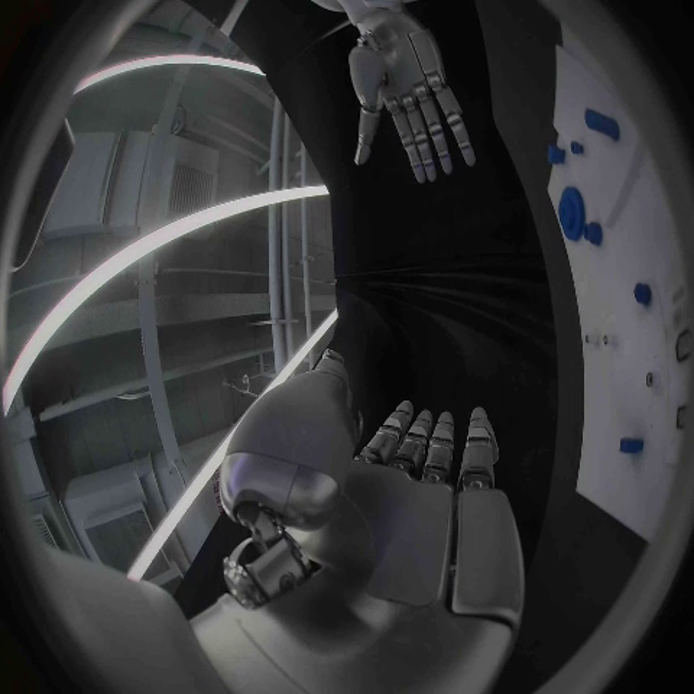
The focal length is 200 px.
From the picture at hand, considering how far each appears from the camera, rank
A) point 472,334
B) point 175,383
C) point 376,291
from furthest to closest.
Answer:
point 175,383 → point 376,291 → point 472,334

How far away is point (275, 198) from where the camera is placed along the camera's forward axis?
4.952ft

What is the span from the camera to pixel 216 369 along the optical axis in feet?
6.572

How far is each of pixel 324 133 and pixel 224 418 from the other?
2.565m

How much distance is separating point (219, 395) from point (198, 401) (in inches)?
10.42

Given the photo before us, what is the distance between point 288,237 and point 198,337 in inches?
55.74

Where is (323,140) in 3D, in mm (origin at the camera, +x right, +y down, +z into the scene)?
(-182, -1191, 1085)

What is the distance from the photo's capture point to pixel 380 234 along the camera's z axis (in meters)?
1.219

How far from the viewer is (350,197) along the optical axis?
1375mm

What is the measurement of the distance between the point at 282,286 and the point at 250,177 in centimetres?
140.8

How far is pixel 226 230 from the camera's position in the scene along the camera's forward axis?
5.992 ft

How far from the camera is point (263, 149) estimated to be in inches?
83.19

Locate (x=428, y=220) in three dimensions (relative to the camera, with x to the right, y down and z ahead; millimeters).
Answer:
(460, -597, 979)

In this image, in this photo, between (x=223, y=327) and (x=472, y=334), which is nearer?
(x=472, y=334)

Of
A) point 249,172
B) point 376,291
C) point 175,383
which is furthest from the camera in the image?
point 249,172

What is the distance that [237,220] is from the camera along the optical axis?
193.7 centimetres

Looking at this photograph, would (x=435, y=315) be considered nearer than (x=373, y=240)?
Yes

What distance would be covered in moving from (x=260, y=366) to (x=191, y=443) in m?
1.176

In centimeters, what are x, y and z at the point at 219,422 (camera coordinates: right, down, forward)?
(-159.0, 72.0, 202.5)

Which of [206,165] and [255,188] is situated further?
[255,188]

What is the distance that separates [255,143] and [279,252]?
1.494 metres

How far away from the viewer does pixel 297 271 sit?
8.144ft

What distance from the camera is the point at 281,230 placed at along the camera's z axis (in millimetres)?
2202
